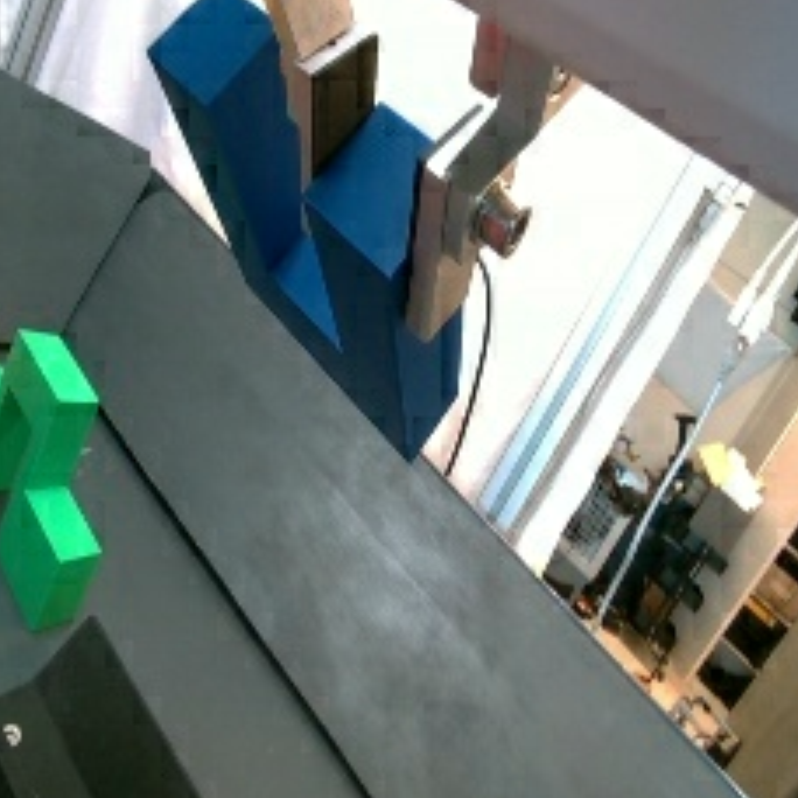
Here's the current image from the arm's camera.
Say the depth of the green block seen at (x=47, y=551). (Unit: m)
It's about 0.336 meters away.

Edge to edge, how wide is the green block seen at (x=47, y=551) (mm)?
Something like 60 millimeters.

